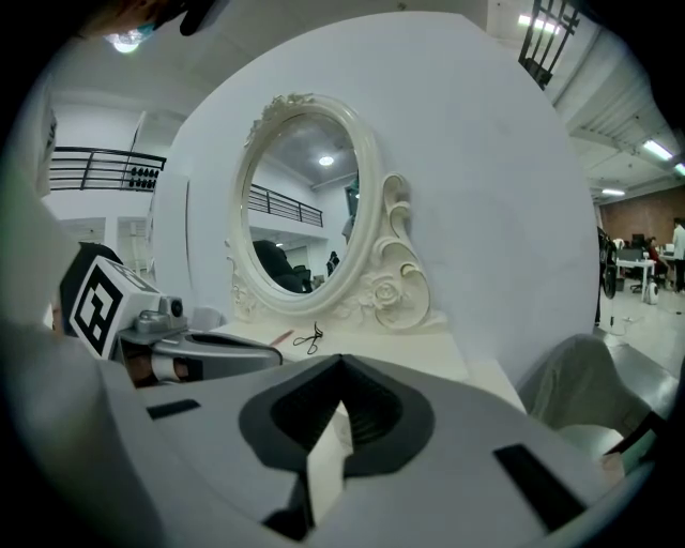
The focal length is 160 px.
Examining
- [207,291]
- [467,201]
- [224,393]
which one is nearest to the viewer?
[224,393]

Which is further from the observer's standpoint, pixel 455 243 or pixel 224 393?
pixel 455 243

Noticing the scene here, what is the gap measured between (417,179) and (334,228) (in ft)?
0.737

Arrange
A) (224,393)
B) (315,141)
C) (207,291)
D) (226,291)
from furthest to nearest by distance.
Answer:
(207,291) > (226,291) > (315,141) > (224,393)

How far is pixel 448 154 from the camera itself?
263 mm

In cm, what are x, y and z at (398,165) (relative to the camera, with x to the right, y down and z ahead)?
(12.0, -24.1, 30.8)

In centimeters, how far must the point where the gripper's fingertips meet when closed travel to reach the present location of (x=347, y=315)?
26.1

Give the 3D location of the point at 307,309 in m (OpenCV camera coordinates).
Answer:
(-0.091, 0.089, 0.392)

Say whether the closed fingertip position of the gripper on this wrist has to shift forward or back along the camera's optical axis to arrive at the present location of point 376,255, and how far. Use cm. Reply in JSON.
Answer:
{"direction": "forward", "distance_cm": 20.7}

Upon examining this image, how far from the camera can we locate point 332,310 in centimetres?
37.8

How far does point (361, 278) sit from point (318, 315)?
0.487 feet

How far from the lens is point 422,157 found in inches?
11.30

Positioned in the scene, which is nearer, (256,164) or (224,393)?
(224,393)

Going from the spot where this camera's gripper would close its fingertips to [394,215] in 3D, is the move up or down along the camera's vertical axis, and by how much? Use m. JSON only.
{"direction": "up", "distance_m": 0.165}

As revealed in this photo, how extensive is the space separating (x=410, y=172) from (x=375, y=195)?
0.106 meters

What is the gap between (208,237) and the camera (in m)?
0.687

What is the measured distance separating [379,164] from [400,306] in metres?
0.290

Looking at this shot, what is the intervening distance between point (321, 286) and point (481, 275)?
1.133 ft

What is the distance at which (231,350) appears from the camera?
10.7 cm

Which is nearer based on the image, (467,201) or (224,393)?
(224,393)

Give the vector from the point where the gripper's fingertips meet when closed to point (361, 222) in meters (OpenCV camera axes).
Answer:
(0.041, -0.157, 0.204)

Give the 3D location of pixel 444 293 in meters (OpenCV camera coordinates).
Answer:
(0.209, 0.041, 0.304)

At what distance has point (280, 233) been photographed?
485 mm

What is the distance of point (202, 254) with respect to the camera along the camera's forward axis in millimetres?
738

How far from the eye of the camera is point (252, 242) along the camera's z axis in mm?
532

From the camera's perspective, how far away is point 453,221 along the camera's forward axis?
28.3cm

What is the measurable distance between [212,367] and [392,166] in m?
0.432
